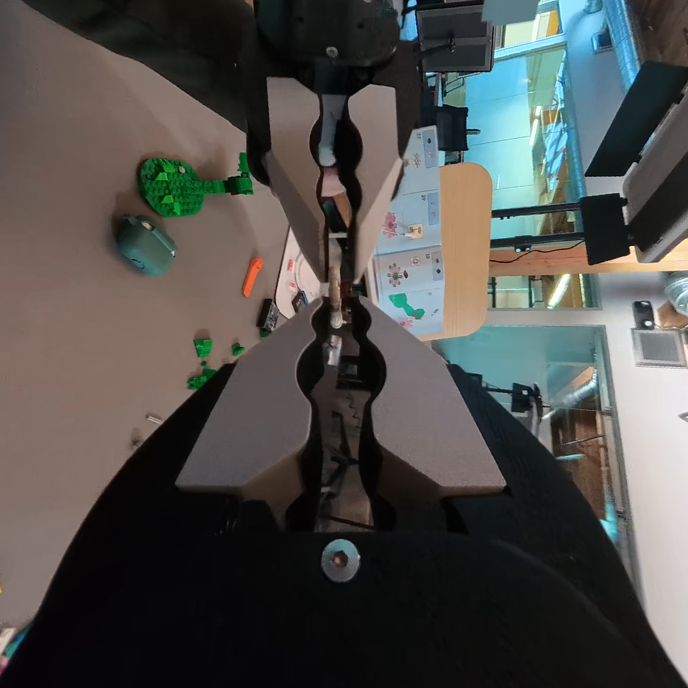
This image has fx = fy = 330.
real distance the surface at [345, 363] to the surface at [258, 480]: 231 cm
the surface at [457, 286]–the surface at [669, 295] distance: 334 cm
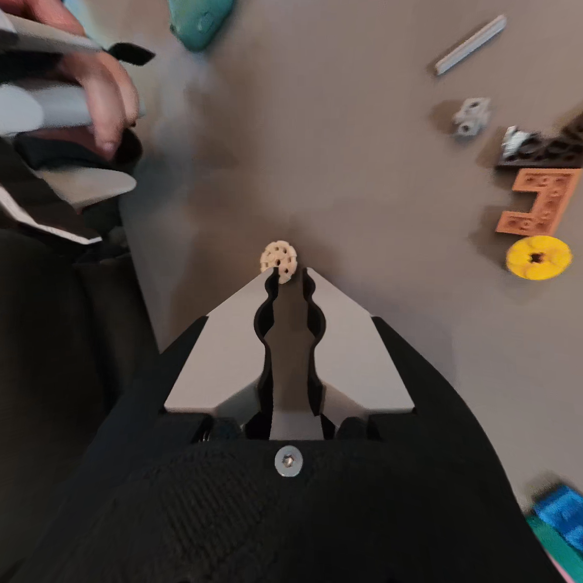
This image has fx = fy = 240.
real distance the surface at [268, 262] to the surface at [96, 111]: 14 cm
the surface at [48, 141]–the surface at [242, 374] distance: 18 cm
